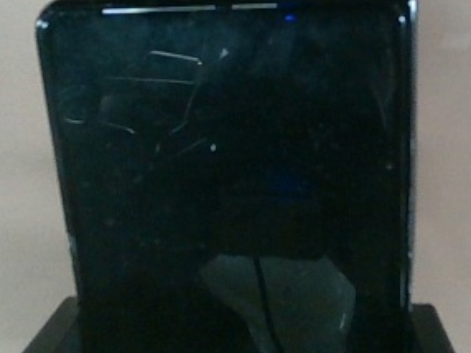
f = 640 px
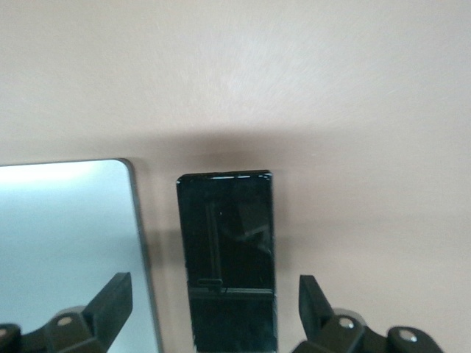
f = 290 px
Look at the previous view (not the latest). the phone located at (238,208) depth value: 0.13m.
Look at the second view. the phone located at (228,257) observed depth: 0.22m.
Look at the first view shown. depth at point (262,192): 0.12m.
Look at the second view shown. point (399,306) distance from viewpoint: 0.24m.
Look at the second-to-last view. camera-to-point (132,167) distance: 0.13m.
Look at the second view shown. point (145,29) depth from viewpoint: 0.20m.
